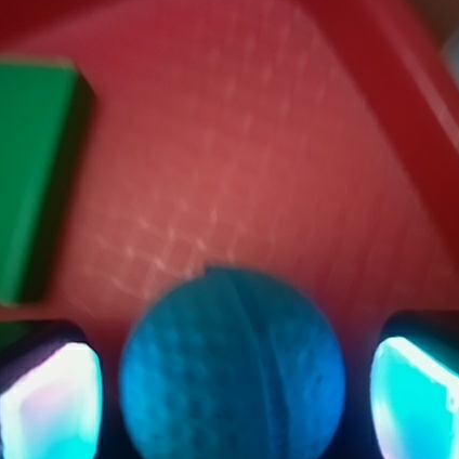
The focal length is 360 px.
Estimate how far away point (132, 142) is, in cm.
10.0
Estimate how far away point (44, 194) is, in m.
0.084
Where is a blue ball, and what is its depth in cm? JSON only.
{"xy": [233, 367], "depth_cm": 5.9}
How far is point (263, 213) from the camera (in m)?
0.096
